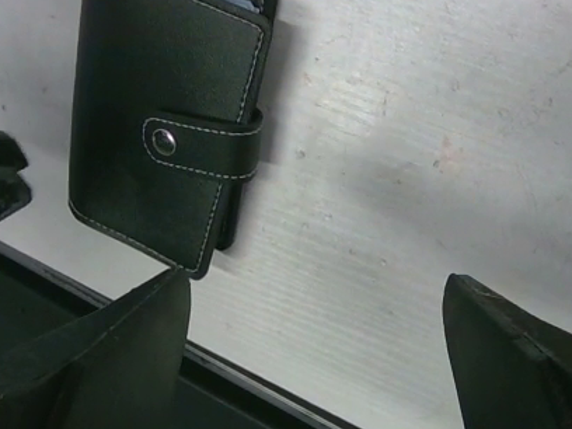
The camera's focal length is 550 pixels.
Prompt: Of the spot at pixel (152, 412) and the spot at pixel (268, 114), which lies nearer to the camera? Tell me briefly.
Response: The closer one is the spot at pixel (152, 412).

Prompt: Nearer to camera: the spot at pixel (349, 58), or the spot at pixel (188, 356)? Tell me briefly.
Response: The spot at pixel (349, 58), by the look of it.

Prompt: I'd like the distance from the camera to the spot at pixel (125, 133). Tell me briefly.
Response: I'd say 205 mm.

Prompt: Looking at this photo, what's the depth of the spot at pixel (131, 66)? Tell me briefly.
Response: That's 196 mm.

